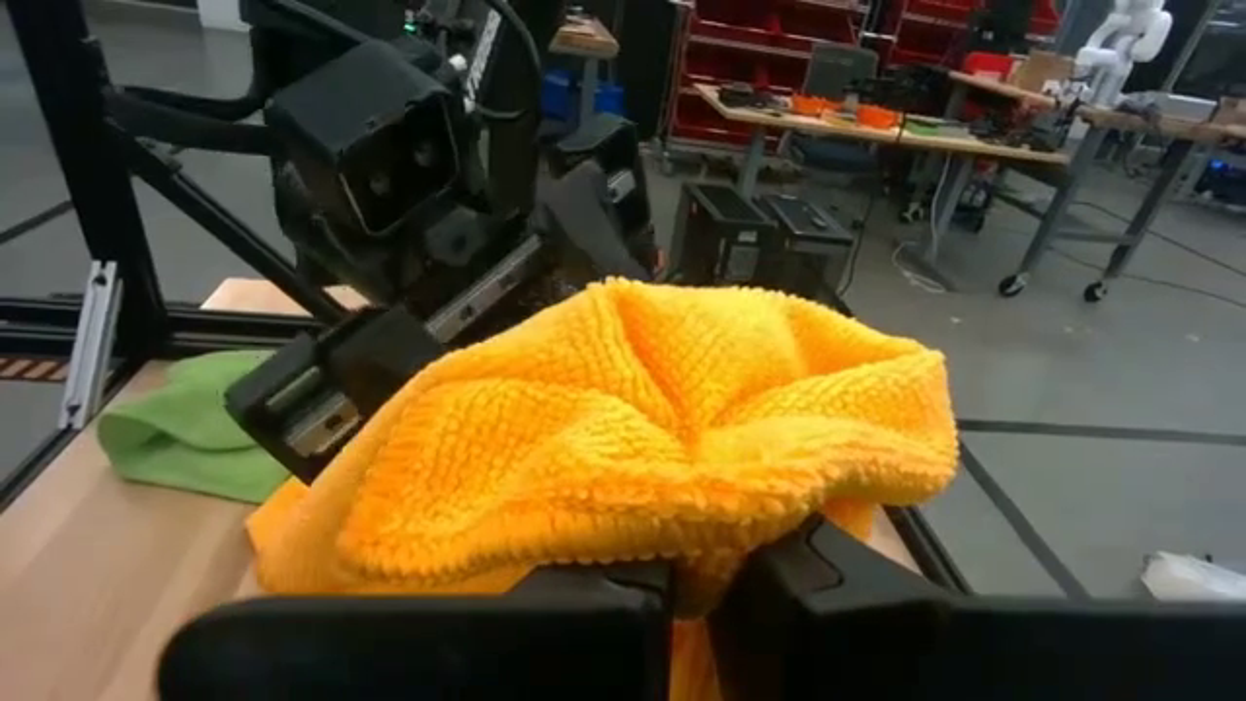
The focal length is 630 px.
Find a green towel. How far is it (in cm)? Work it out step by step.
Position in the image: (176, 444)
Endpoints: (177, 363), (199, 492)
Size in the image = sqrt((199 - 177)^2 + (492 - 363)^2) = 131 px
True size: about 11.1 cm
Depth = focal length * true size / size in the image = 630 * 11.1 / 131 = 53.4 cm
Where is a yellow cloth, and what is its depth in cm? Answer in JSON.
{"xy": [672, 417], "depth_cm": 8.9}
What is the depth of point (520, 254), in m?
0.238
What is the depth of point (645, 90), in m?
4.165
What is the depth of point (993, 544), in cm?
177.1
